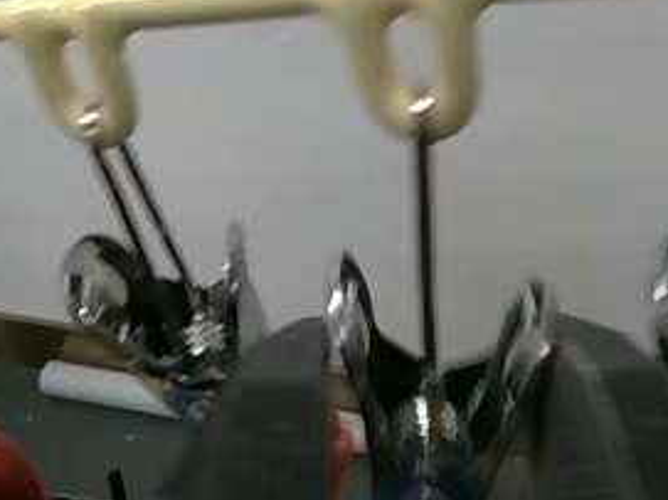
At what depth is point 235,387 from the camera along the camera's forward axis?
86mm

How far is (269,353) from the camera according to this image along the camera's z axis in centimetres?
9.2

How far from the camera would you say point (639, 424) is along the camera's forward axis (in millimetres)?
77

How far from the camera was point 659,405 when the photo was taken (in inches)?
3.15
